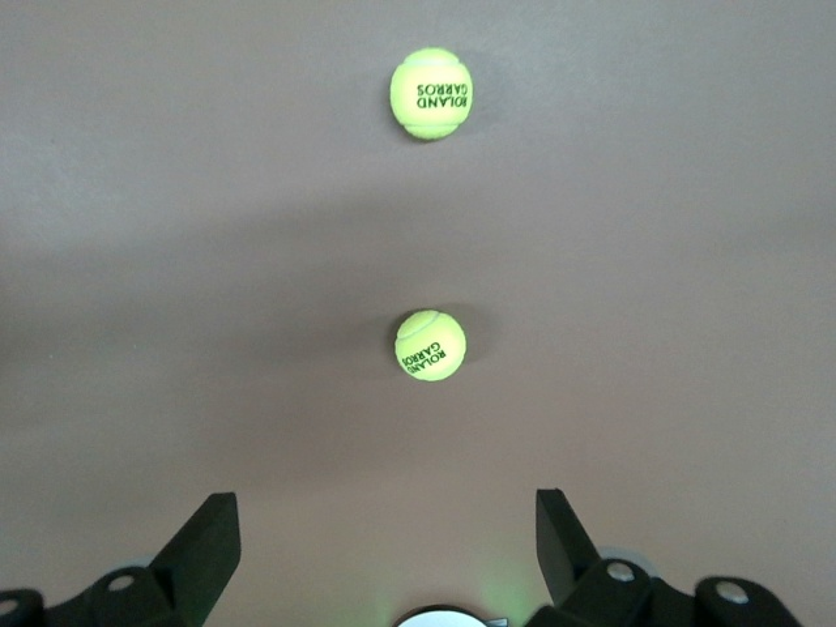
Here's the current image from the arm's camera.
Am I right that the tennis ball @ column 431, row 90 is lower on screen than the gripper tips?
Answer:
No.
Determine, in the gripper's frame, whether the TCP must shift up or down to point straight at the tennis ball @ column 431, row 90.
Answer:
You'd move up.
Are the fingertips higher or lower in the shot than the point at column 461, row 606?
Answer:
In the shot, the fingertips appear higher than the point at column 461, row 606.
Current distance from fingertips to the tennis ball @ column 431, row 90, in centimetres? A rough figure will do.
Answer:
The gap is 32 cm.
